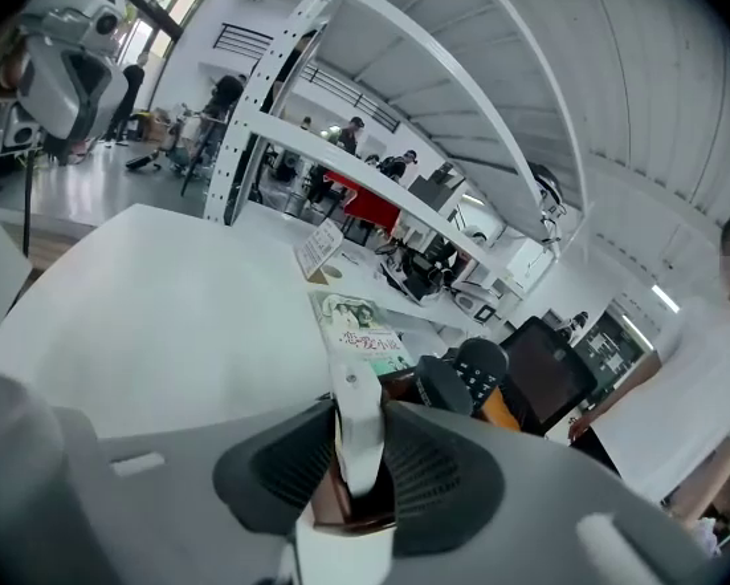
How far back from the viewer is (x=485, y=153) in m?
0.79

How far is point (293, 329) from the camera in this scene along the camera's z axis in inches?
11.13

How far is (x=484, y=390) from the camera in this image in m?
0.15

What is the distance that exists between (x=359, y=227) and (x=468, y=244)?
7.066ft

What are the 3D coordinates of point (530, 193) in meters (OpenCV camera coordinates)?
(0.788, -0.482, 0.748)

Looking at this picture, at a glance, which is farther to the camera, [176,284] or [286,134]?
[286,134]

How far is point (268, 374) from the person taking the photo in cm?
20.4

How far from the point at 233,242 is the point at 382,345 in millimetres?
374

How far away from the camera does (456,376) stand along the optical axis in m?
0.11

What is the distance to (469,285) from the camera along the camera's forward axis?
60.64 inches

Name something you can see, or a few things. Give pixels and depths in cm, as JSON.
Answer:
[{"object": "white remote control", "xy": [354, 415], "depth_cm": 9.8}]

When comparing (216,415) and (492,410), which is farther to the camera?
(492,410)

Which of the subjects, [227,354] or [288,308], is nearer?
[227,354]

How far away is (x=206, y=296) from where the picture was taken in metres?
0.24

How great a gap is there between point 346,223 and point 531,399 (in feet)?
8.73

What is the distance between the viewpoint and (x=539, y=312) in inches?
151.34

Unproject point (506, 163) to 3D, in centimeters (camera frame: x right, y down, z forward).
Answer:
(65.7, -60.4, 73.4)

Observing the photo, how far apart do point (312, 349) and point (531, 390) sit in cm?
104.0
